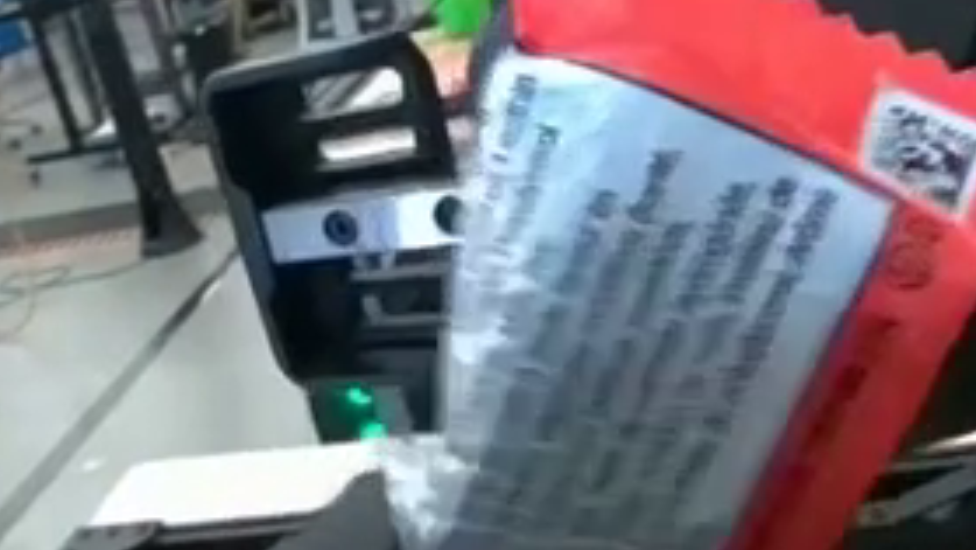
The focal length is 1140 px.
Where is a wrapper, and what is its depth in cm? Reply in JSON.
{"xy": [743, 169], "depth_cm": 6.6}
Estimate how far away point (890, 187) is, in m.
0.067
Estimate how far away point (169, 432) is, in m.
3.066
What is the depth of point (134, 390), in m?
3.409
